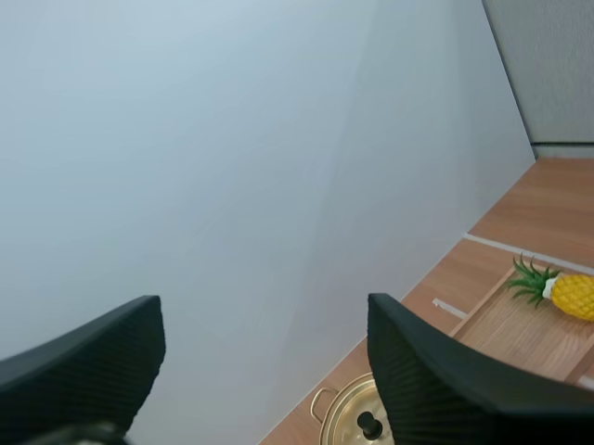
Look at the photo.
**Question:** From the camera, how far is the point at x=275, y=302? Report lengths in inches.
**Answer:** 23.6 inches

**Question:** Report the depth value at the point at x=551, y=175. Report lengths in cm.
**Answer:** 74.6 centimetres

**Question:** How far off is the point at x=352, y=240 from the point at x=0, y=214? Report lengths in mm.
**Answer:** 495 millimetres

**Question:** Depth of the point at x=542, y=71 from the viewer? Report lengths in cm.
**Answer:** 69.4 centimetres

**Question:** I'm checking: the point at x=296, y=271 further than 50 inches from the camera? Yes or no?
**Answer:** No

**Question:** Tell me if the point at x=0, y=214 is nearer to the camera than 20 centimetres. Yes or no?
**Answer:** No

